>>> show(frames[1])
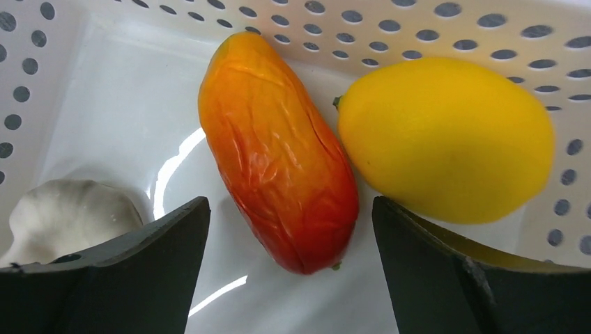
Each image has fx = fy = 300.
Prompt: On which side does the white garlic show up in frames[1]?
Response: left

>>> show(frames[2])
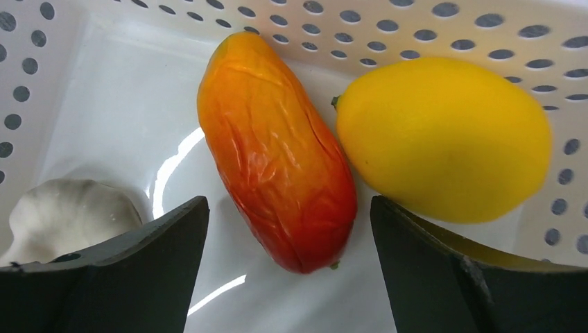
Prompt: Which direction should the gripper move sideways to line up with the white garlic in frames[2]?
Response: left

